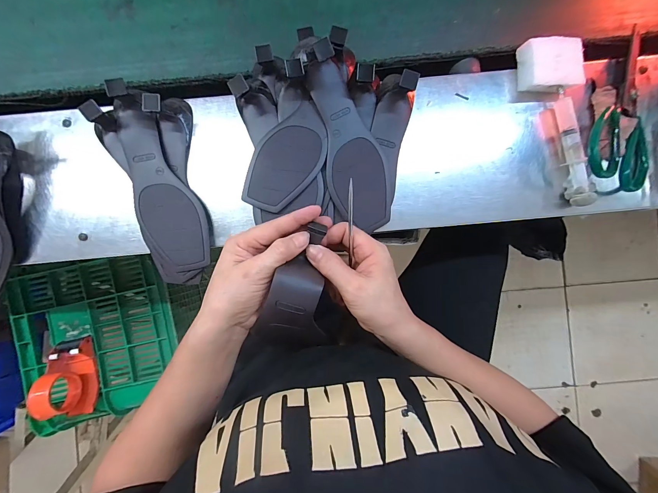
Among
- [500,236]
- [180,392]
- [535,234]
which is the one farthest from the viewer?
[535,234]

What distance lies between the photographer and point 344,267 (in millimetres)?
276

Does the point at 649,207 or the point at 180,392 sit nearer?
the point at 180,392

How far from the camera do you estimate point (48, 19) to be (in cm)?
41.2

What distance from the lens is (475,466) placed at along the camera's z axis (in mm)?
183

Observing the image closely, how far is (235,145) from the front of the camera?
44.3 centimetres

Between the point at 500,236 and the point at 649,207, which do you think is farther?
the point at 500,236

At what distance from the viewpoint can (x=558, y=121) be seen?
37.6cm

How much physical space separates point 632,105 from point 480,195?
0.706 feet

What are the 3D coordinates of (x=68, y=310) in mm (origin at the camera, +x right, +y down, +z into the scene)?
(-552, 134, 622)

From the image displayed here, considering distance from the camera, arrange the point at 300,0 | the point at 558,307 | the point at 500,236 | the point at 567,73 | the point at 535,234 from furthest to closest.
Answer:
the point at 558,307 → the point at 535,234 → the point at 500,236 → the point at 300,0 → the point at 567,73

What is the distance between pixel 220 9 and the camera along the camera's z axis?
15.88 inches

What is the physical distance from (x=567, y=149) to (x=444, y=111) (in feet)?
0.523

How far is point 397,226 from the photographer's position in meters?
0.381

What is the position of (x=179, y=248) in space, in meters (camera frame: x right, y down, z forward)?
(-0.192, 0.002, 0.376)

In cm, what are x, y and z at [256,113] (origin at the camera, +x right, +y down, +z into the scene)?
(-9.2, -17.0, 37.4)

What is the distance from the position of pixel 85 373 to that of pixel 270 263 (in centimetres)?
60.9

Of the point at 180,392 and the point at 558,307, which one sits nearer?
the point at 180,392

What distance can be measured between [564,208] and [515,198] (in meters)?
0.069

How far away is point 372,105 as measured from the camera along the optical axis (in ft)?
1.241

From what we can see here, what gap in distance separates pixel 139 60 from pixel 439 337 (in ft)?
1.738

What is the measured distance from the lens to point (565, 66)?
358mm

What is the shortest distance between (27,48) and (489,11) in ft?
2.137
